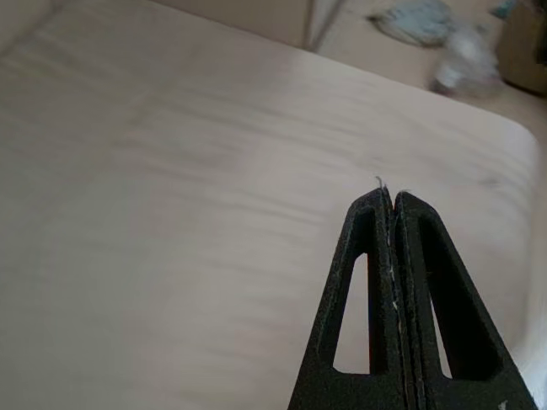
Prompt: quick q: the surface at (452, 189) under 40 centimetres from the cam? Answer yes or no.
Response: yes

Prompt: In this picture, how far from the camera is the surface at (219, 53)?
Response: approximately 39.0 centimetres

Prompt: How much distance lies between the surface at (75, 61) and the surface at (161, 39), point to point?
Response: approximately 5.8 centimetres

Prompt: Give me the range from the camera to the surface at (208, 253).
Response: approximately 29.0 centimetres

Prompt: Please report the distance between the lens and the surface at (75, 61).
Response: approximately 37.2 centimetres

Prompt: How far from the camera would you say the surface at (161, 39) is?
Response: approximately 39.2 centimetres

